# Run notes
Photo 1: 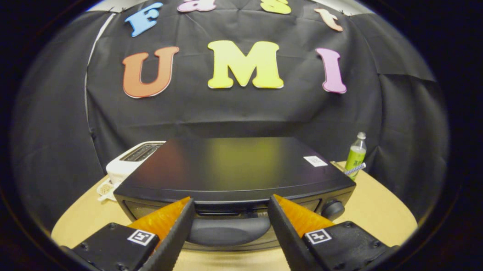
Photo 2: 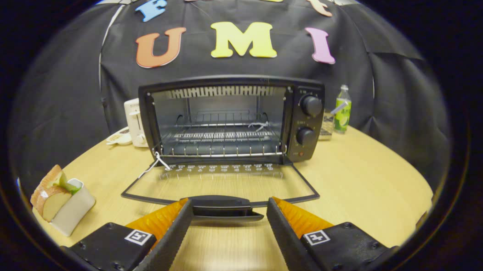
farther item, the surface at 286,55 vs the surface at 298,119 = The surface at 286,55
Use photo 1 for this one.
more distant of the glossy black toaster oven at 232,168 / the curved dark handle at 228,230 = The glossy black toaster oven
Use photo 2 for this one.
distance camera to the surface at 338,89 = 27 in
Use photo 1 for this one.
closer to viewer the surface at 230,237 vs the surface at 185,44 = The surface at 230,237
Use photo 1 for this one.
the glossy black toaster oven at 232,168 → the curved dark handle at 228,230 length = 4 in
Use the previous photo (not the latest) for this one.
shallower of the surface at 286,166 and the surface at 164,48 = The surface at 286,166
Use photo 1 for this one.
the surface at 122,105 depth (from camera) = 21 in
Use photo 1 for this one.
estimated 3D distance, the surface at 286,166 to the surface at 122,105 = 29 in
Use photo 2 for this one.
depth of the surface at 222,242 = 5 in
